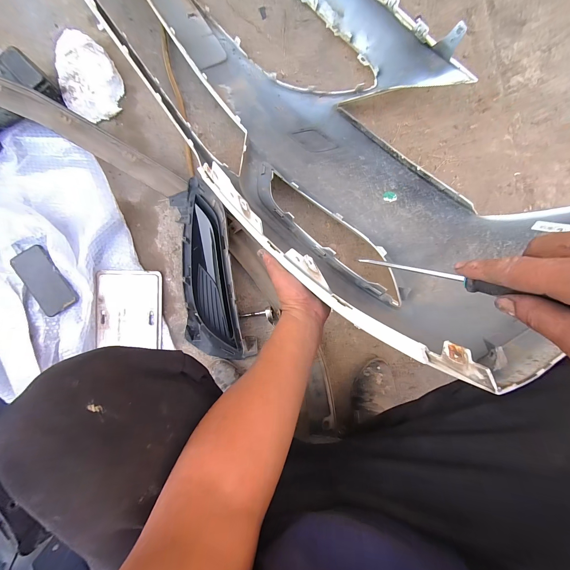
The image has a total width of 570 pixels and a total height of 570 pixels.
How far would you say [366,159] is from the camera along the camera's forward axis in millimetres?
601

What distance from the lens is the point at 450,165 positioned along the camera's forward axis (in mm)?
659

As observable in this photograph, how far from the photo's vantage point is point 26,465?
7.71 inches

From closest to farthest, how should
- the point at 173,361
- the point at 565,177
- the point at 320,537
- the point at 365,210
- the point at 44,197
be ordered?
the point at 320,537, the point at 173,361, the point at 365,210, the point at 44,197, the point at 565,177

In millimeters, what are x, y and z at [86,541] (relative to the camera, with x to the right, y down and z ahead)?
(-166, 214, 215)

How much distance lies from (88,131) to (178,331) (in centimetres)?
48.4

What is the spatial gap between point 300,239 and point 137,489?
41.5 centimetres

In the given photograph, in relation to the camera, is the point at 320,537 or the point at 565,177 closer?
the point at 320,537

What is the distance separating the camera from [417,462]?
0.938ft

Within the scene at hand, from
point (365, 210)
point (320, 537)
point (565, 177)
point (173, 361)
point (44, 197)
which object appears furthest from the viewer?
point (565, 177)

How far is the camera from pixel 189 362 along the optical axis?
0.287 metres

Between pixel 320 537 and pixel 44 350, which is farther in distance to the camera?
pixel 44 350

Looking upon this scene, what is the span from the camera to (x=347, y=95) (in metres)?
0.615

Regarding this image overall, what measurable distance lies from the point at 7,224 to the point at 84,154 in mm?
228

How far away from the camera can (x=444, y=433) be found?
293 millimetres

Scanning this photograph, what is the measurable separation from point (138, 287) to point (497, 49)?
43.17 inches

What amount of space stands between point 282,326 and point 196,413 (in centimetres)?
15.1

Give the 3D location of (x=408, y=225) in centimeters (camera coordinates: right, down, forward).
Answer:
(25.2, -12.2, 52.6)

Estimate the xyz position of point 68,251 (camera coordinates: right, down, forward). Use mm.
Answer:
(-497, -77, 592)

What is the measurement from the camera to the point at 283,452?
0.878ft

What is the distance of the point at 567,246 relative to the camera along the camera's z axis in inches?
7.21

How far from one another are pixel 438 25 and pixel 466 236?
0.624m

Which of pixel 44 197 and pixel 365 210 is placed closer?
pixel 365 210
